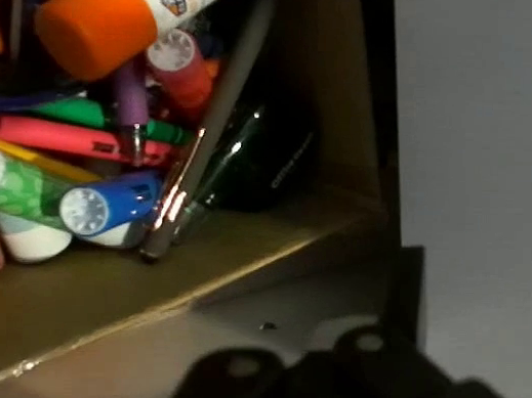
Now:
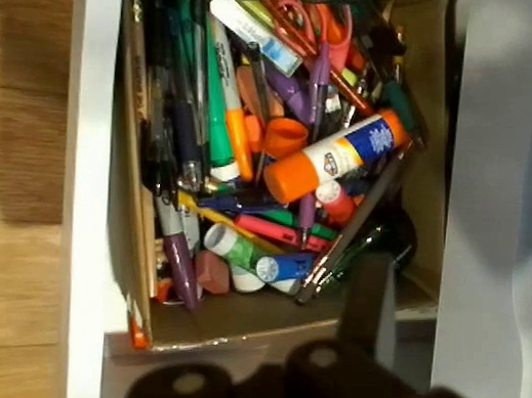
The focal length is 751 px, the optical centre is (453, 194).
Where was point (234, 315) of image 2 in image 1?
[28, 309]
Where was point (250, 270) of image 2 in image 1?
[44, 219]
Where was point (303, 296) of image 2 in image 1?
[155, 246]
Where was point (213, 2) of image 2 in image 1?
out of view
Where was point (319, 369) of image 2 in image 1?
on the gripper
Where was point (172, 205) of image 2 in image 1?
out of view
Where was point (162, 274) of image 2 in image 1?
out of view
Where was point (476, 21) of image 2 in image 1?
out of view
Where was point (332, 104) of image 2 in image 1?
out of view
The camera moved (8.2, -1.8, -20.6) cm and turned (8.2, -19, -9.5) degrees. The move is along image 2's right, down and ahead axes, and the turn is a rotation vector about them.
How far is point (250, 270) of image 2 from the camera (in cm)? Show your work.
In image 1: (44, 219)
Lens distortion: small
Corrected for the turn = (44, 219) rotated by (-8.2, 19, 9.5) degrees = (316, 277)
Disparity in x = 316 - 250 = 66 px
Pixels from centre = 316 - 453 = -137 px
Depth = (focal length * move right - pixels from centre * move ahead) / disparity = (751 * 8.2 - (-137) * (-20.6)) / 66 = (6158.2 - 2822.2) / 66 = 3336 / 66 = 50.5 cm
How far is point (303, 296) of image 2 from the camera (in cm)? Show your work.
In image 1: (155, 246)
Lens distortion: small
Corrected for the turn = (155, 246) rotated by (-8.2, 19, 9.5) degrees = (402, 321)
Disparity in x = 402 - 303 = 99 px
Pixels from centre = 402 - 453 = -51 px
Depth = (focal length * move right - pixels from centre * move ahead) / disparity = (751 * 8.2 - (-51) * (-20.6)) / 99 = (6158.2 - 1050.6) / 99 = 5107.6 / 99 = 51.6 cm
